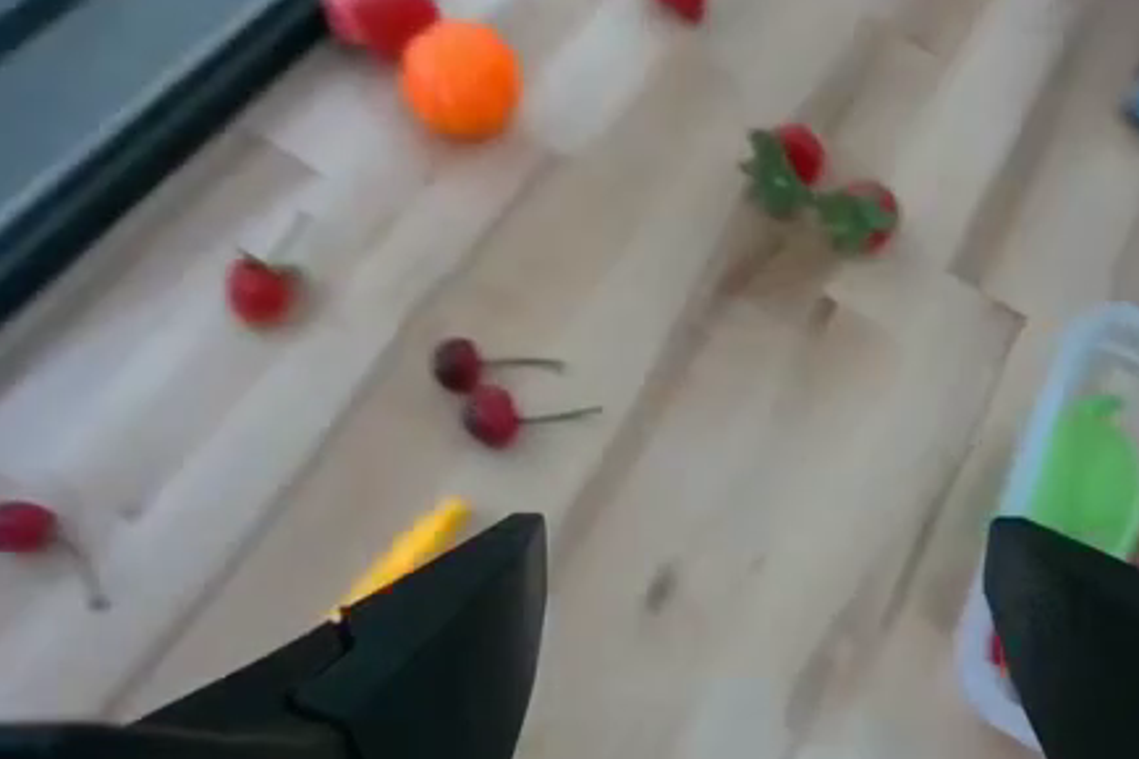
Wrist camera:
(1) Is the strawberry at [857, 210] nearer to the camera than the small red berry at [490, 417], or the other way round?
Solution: small red berry
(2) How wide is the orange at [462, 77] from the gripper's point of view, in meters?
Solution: 0.053
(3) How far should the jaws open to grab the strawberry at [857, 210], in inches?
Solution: 1.3
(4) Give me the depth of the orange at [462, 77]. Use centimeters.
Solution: 37.2
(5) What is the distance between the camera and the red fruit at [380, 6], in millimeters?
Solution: 381
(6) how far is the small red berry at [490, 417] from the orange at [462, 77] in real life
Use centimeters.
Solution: 15.8
